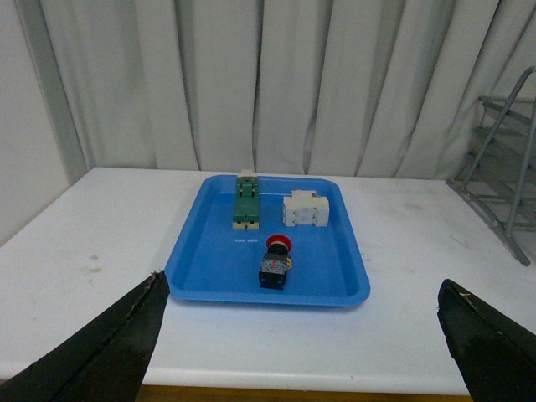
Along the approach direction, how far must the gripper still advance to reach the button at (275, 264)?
Roughly 26.9 cm ahead of the tips.
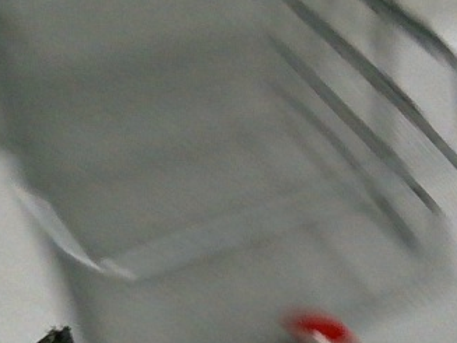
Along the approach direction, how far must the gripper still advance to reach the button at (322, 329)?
Roughly 15.6 cm ahead of the tips.
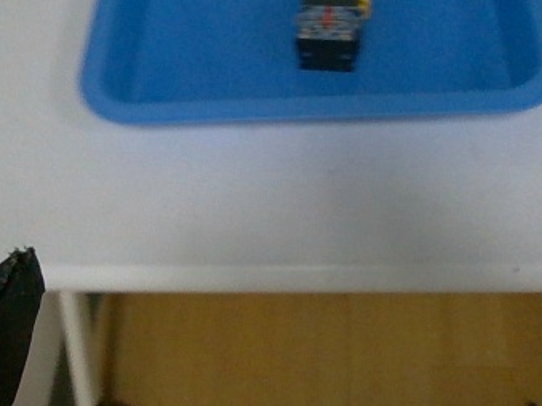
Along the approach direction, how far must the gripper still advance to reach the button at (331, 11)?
Roughly 26.7 cm ahead of the tips.
